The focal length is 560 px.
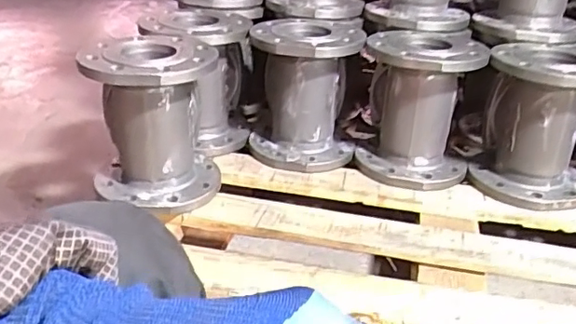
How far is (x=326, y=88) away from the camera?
3.037ft

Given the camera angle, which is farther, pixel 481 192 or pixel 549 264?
pixel 481 192

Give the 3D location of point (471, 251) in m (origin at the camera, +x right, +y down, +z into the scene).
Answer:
(0.251, 0.123, 0.773)

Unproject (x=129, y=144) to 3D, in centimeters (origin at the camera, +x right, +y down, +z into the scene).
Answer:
(-23.5, -2.5, 83.2)

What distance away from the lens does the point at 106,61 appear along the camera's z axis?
749 mm

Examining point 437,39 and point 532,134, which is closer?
point 532,134

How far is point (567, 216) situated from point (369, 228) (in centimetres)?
30.5

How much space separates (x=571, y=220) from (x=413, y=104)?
0.290 meters

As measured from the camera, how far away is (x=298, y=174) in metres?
0.947

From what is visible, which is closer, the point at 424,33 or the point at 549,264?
the point at 549,264

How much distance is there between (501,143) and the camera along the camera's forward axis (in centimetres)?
92.4

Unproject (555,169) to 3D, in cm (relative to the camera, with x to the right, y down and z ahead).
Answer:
(41.7, 1.2, 87.8)

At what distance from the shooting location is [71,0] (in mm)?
2419

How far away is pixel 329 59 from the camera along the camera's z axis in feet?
2.857

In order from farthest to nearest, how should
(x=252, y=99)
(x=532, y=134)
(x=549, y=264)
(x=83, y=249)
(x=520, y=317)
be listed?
(x=252, y=99) → (x=532, y=134) → (x=549, y=264) → (x=520, y=317) → (x=83, y=249)

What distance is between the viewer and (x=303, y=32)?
0.932 metres

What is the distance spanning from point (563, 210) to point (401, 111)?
0.286 meters

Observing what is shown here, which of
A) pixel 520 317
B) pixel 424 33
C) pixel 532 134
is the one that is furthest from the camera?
pixel 424 33

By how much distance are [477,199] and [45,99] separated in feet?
4.120

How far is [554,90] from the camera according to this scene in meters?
0.802

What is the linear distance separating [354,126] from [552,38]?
0.394 metres

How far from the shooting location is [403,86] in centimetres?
87.8

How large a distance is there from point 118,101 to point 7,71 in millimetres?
1119
